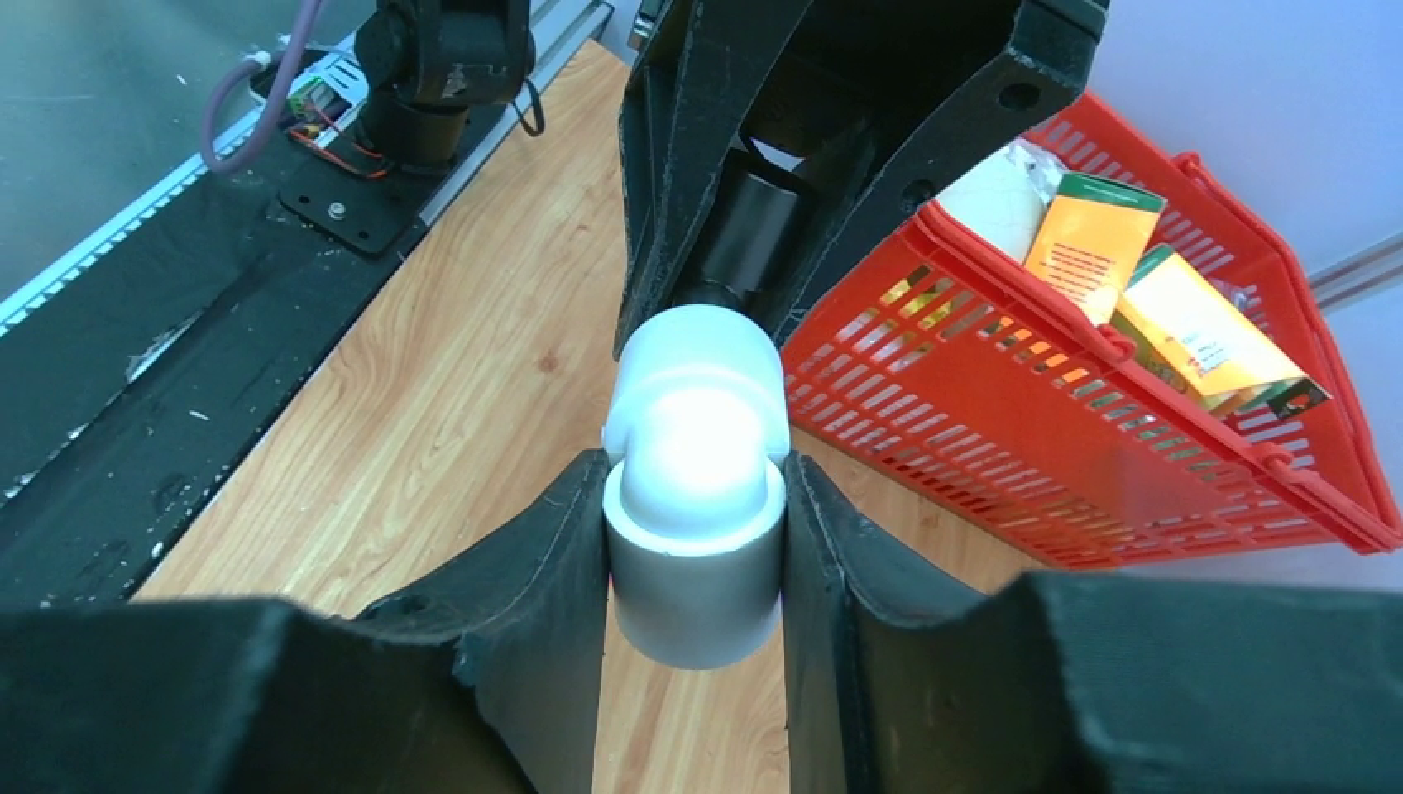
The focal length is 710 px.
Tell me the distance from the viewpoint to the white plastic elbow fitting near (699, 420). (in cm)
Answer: About 12.9cm.
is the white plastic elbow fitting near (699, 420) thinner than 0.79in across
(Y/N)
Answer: N.
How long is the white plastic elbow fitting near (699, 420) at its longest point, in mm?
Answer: About 73mm.
